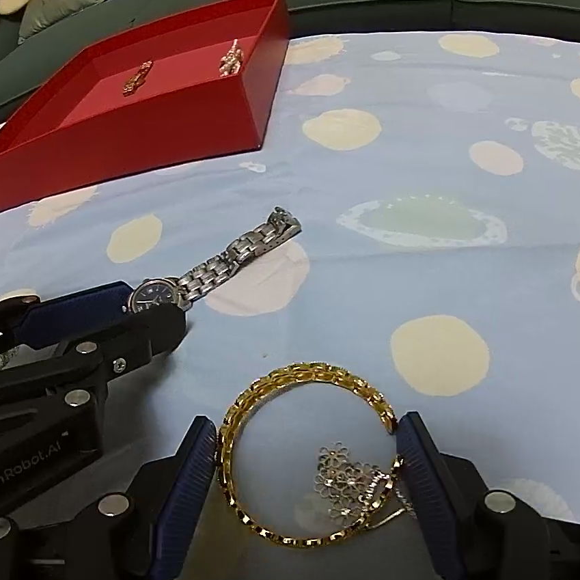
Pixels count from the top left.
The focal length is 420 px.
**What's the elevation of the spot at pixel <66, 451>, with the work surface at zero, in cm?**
5.7 cm

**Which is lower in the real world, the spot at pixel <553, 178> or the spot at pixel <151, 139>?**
the spot at pixel <553, 178>

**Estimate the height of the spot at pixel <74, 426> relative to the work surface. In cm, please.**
5.9 cm

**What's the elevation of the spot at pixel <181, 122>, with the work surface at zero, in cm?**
2.9 cm

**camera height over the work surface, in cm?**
13.1 cm

